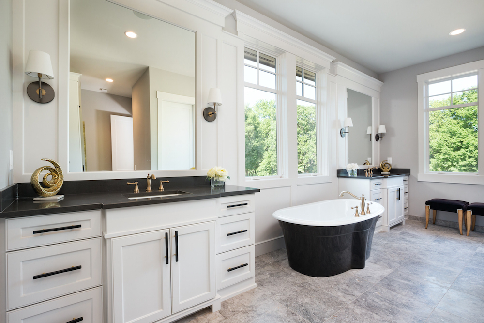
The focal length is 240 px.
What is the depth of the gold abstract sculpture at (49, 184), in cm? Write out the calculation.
Opposite edges: (46, 158), (46, 197)
True span ~ 25.3 cm
Apparent span = 197 - 158 = 39 px
Distance from the camera = focal length * true span / apparent span = 240 * 25.3 / 39 = 155.7 cm
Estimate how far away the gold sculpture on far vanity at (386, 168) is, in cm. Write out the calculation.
Opposite edges: (385, 160), (385, 174)
True span ~ 30.3 cm
Apparent span = 174 - 160 = 14 px
Distance from the camera = focal length * true span / apparent span = 240 * 30.3 / 14 = 519.4 cm
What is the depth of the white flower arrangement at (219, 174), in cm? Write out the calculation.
Opposite edges: (206, 174), (229, 177)
True span ~ 21.5 cm
Apparent span = sqrt((229 - 206)**2 + (177 - 174)**2) = 23 px
Distance from the camera = focal length * true span / apparent span = 240 * 21.5 / 23 = 224.3 cm
